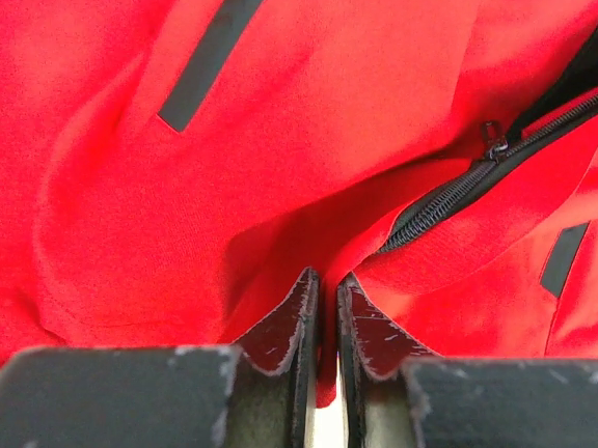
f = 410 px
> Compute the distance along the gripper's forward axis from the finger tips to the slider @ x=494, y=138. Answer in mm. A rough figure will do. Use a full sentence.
For the fingertips to be even with the slider @ x=494, y=138, the arm must advance 61 mm.
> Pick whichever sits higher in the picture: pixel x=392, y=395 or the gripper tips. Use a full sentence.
In the picture, the gripper tips appear higher than pixel x=392, y=395.
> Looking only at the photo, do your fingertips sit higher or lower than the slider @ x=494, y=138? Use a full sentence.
The fingertips are lower in the photo.
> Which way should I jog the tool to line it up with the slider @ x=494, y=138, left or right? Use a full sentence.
With respect to the fingers, the slider @ x=494, y=138 is located on the right.
